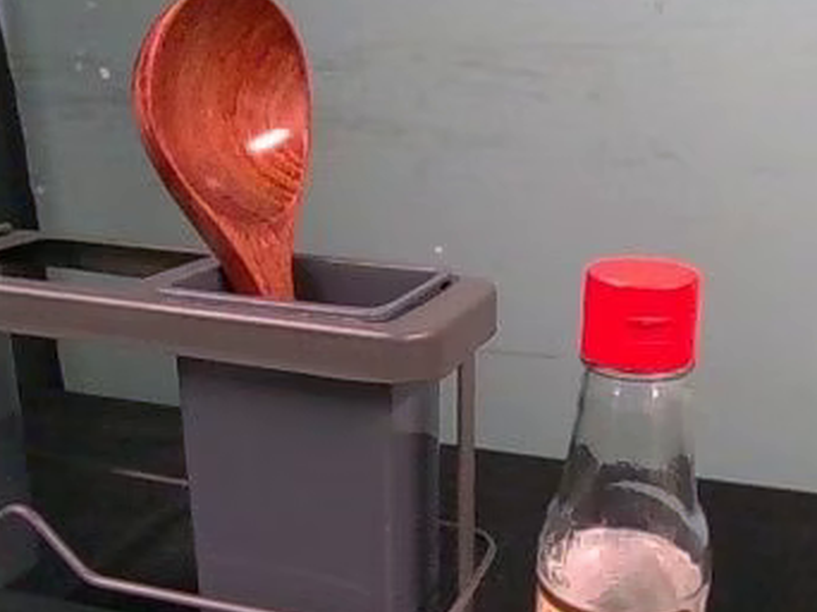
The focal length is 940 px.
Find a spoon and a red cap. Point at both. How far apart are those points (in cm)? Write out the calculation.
Spoon: pixel (223, 75), depth: about 26.0 cm
Red cap: pixel (636, 297), depth: about 21.9 cm
Offset in the image plane: about 12.6 cm
Depth offset = 26.0 - 21.9 = 4.1 cm
Total distance = sqrt(offset in the image plane^2 + depth offset^2) = sqrt(12.6^2 + 4.1^2) = 13.3 cm
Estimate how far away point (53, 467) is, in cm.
52.0
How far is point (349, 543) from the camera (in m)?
0.238
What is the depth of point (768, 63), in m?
0.724
